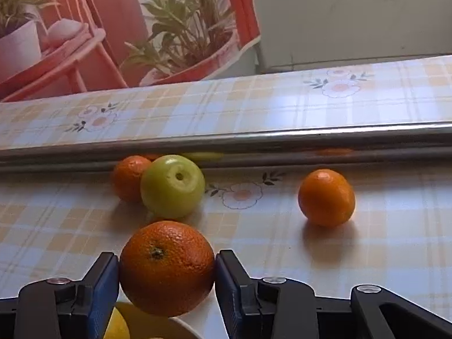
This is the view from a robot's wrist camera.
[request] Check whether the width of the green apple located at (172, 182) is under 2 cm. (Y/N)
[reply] N
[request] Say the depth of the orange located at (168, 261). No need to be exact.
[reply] Maybe 13 cm.
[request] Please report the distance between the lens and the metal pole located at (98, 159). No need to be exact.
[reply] Roughly 39 cm from the viewpoint.
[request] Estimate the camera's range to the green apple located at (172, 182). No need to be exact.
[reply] Around 30 cm.
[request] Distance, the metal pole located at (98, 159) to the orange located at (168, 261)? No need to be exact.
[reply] My estimate is 28 cm.
